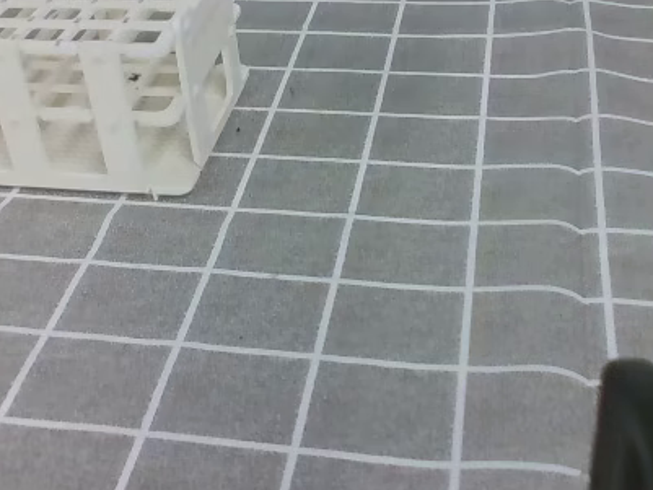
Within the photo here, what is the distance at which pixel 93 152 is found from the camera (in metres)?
0.40

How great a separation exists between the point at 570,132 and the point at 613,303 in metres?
0.11

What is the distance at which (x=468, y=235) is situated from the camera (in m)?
0.37

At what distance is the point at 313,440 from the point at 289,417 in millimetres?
12

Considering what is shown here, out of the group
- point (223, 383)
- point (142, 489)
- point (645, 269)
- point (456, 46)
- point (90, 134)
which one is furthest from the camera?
point (456, 46)

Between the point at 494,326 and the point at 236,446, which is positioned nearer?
the point at 236,446

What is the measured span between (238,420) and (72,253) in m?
0.11

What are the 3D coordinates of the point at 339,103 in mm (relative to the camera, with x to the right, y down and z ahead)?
(6, -65, 453)

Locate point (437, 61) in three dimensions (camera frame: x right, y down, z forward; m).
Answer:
(0.053, -0.089, 0.479)

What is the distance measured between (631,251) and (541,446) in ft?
0.33

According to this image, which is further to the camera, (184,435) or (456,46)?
(456,46)

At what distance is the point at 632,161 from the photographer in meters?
0.41

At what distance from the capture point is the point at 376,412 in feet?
1.00

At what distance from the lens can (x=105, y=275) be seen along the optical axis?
1.191 feet

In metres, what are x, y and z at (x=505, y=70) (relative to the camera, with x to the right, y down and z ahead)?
(0.084, -0.082, 0.469)

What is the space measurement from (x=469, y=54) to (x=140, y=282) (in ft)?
0.70

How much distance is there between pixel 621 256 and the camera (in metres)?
0.36

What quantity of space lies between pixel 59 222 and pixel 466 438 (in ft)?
0.61

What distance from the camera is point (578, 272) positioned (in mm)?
354

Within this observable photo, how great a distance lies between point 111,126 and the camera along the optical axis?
0.38 m

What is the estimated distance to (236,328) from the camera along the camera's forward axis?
13.33 inches

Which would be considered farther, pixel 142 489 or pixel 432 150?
pixel 432 150

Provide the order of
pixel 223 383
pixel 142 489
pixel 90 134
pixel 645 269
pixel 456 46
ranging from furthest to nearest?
1. pixel 456 46
2. pixel 90 134
3. pixel 645 269
4. pixel 223 383
5. pixel 142 489
